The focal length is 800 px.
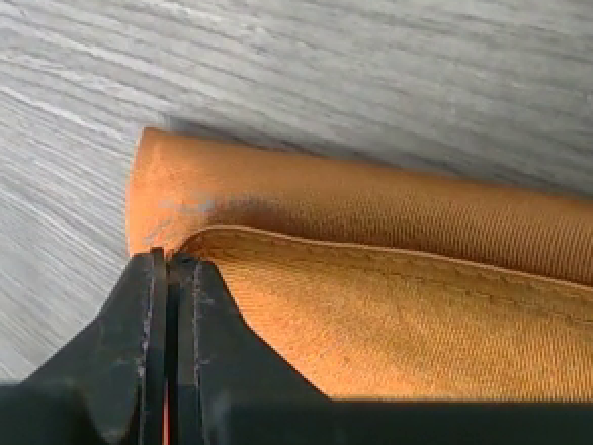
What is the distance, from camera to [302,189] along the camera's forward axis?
15.2 centimetres

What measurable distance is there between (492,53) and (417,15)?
1.4 cm

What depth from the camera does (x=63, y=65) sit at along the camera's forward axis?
202 millimetres

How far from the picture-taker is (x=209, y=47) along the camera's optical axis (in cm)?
16.5

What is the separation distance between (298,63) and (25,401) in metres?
0.123

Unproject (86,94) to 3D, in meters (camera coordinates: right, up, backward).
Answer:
(-0.055, 0.033, -0.199)

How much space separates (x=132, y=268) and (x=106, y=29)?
0.261ft

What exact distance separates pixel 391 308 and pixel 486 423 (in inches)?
4.38

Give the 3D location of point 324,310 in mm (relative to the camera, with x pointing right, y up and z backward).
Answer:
(5, -17, -155)

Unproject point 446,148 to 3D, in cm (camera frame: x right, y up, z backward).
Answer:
(2.5, 1.3, -13.7)

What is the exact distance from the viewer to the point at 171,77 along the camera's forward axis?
0.577ft

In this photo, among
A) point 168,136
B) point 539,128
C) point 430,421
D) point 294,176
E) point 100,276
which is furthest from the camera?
point 100,276

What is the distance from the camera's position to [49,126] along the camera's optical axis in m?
0.216

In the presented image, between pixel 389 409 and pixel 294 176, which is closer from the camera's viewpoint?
pixel 389 409

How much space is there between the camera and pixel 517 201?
0.130 m

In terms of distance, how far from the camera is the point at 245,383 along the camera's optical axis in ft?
0.285

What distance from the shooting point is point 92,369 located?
0.089 metres

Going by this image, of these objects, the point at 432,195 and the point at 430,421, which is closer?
the point at 430,421

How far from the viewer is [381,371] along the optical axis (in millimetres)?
153

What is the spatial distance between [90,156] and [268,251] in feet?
0.245

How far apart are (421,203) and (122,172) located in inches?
3.57

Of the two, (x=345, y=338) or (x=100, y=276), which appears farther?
(x=100, y=276)

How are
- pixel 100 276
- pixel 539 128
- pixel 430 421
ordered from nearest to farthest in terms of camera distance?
pixel 430 421, pixel 539 128, pixel 100 276
